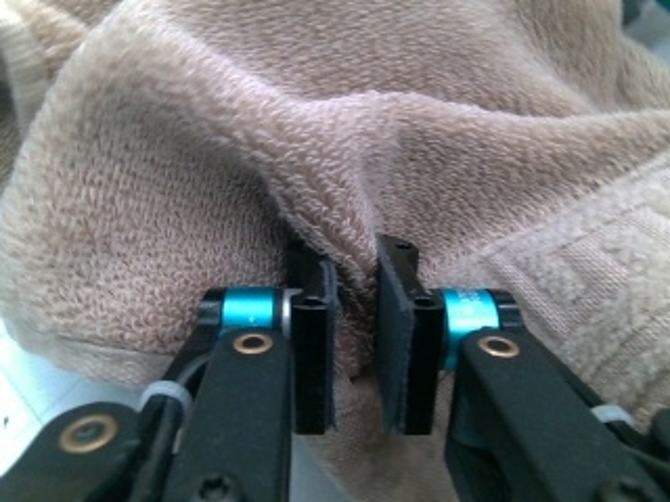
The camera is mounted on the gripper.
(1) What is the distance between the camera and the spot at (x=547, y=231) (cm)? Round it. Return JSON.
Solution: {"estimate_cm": 11}
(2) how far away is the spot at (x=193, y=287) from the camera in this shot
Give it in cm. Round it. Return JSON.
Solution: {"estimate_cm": 9}
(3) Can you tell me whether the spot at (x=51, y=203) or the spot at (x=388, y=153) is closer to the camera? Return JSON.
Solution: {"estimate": "spot at (x=51, y=203)"}
